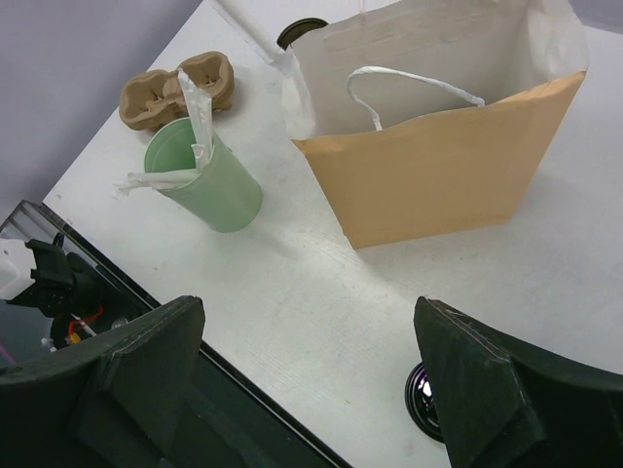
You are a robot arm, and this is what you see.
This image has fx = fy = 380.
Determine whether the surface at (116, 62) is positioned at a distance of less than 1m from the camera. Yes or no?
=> yes
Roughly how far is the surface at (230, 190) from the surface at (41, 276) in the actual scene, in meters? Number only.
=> 0.27
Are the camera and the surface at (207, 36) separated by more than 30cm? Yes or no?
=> yes
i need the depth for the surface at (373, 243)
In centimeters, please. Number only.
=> 52
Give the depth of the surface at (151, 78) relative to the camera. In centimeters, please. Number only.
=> 69
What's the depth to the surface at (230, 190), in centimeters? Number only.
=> 53
